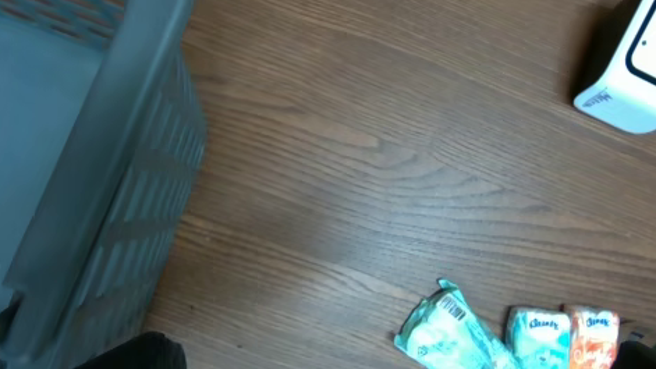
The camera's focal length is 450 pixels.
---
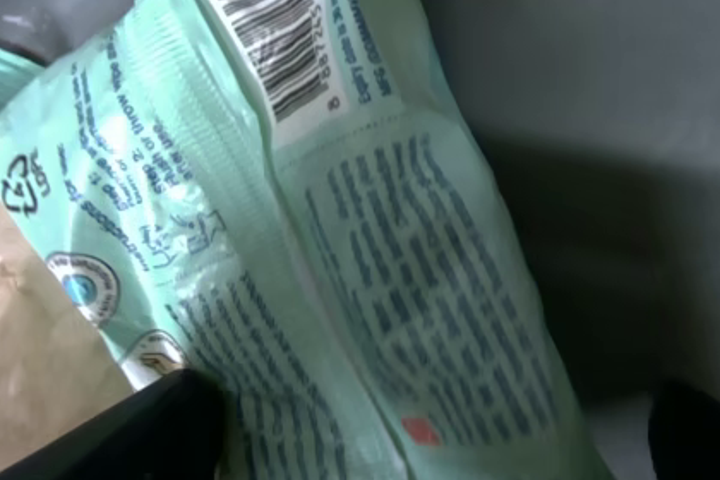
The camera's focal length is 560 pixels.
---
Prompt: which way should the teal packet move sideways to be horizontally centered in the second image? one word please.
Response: right

